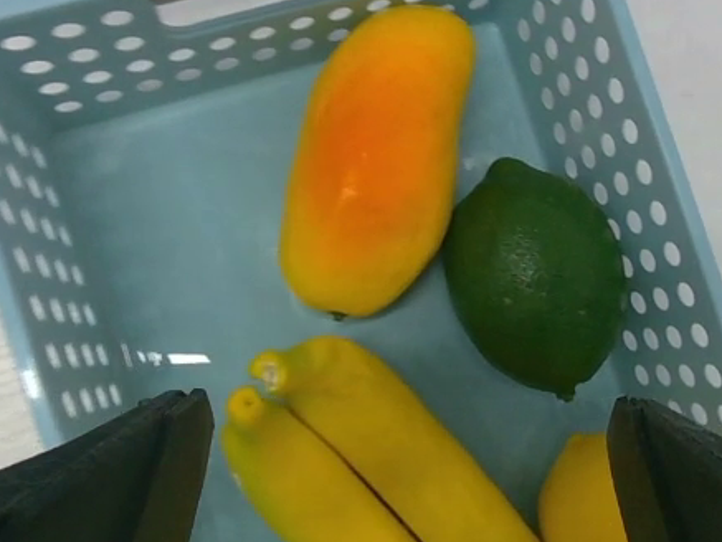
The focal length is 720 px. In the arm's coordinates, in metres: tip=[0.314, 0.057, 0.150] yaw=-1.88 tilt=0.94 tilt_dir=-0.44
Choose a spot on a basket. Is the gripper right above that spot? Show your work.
Basket: pixel (668, 237)
Where the gripper would land: (359, 386)
Error right in the picture ≈ 0.105 m
Error up in the picture ≈ 0.052 m
Picture right, in the arm's axes = (cos(yaw), sin(yaw)) = (cos(-1.88), sin(-1.88)) = (-0.304, -0.953)
Picture up, in the arm's axes = (-sin(yaw), cos(yaw)) = (0.953, -0.304)
Move = error right × picture right + error up × picture up = 0.105 × (-0.304, -0.953) + 0.052 × (0.953, -0.304) = (0.018, -0.116) m
Goal = tip + move = (0.314, 0.057) + (0.018, -0.116) = (0.332, -0.059) m
Length of the move = √(0.018² + (-0.116)²) = 0.117 m
Lined up (within 0.02 m)? 0.117 ≥ 0.02, so no
